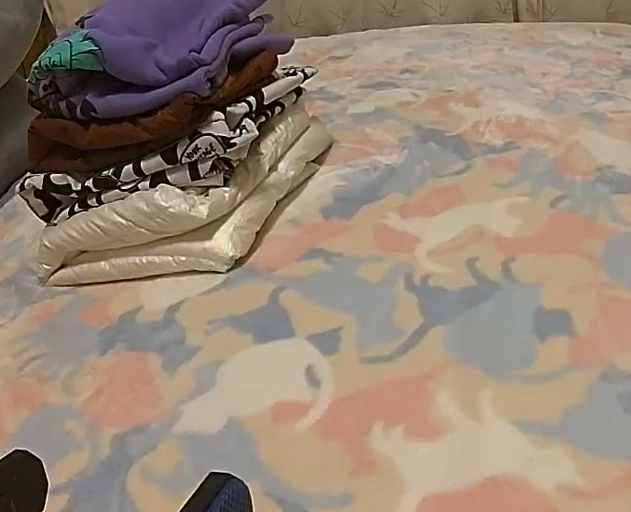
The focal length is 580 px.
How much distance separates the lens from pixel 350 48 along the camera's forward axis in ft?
3.854

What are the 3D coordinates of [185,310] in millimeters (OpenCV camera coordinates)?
(-120, 46, 510)

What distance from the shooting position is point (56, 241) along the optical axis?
58.2 centimetres

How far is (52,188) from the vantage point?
580 mm

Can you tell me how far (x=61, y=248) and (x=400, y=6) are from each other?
1.321m

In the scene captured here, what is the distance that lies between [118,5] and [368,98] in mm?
455

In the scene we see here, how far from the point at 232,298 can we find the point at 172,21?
313 mm

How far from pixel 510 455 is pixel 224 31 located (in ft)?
1.707

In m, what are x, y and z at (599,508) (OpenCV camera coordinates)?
(0.142, 0.131, 0.247)

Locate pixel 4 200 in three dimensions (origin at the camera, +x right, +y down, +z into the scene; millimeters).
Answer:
(-560, -109, 903)

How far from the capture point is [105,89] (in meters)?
0.540

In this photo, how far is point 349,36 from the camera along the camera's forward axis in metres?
1.279

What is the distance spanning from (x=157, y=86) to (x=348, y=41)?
80.8 cm

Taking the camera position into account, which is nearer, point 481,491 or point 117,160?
point 481,491

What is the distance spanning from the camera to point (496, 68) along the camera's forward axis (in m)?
0.949

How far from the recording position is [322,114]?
2.832 feet

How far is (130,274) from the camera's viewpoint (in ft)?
1.893

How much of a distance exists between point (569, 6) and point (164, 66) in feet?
4.448

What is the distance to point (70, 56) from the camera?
0.505m
